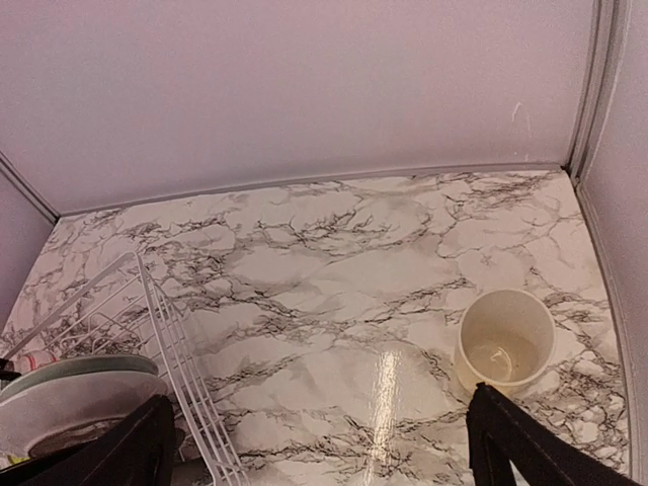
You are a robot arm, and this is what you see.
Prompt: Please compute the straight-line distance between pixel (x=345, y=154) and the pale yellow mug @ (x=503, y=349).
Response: ~350 millimeters.

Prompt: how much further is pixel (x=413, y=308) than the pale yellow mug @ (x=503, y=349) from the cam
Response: ~71 millimeters.

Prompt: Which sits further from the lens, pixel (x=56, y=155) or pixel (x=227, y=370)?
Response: Pixel (x=56, y=155).

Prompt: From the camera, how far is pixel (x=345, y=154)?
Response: ~515 millimeters.

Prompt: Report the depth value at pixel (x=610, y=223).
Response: ~351 millimeters.

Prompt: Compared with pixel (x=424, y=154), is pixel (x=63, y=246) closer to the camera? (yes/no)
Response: No.

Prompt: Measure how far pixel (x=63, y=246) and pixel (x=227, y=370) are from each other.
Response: ~580 millimeters.

